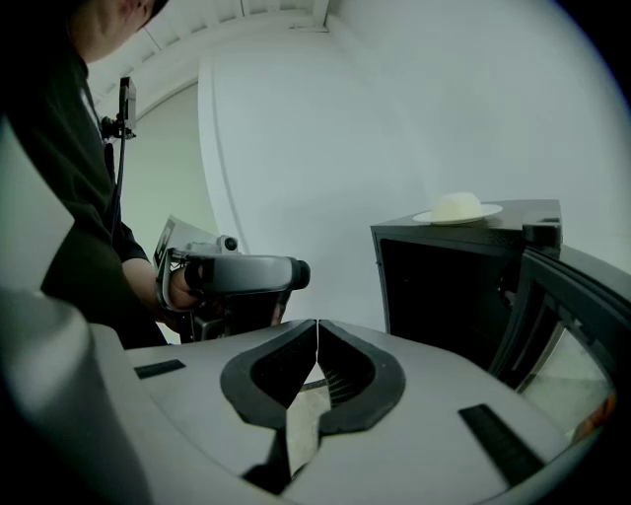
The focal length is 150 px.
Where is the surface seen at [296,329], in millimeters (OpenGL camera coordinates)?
(-14, -51, -89)

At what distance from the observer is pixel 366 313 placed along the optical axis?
2.628 ft

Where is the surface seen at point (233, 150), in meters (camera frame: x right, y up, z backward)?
(-0.417, 0.494, -0.597)

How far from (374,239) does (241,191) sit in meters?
0.619

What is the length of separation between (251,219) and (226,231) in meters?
0.140

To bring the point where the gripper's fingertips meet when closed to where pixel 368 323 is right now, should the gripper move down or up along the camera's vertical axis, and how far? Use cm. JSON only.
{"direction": "down", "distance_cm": 38.2}

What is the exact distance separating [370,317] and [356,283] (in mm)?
245

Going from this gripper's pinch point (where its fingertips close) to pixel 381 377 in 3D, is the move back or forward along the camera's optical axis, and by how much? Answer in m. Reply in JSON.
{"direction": "back", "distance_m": 0.061}

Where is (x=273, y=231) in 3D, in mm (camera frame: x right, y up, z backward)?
(-205, 89, -677)

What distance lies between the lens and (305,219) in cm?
68.7

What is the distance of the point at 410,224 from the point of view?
25.7 cm

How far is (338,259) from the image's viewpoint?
2.411 ft

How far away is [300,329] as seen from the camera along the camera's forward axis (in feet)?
0.293

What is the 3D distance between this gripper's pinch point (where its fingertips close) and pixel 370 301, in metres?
0.787

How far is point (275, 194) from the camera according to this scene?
65.5cm

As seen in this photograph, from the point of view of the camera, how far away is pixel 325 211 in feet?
2.277

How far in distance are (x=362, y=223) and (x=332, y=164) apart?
32.8cm

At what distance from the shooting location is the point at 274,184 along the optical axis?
2.125ft

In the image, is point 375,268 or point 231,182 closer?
point 231,182

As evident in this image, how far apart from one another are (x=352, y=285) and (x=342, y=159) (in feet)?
2.131

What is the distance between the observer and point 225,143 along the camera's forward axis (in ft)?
1.921

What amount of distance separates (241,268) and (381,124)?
3.299ft

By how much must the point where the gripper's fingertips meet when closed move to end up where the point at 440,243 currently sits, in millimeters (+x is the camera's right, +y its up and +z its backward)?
(192, 64, -81)
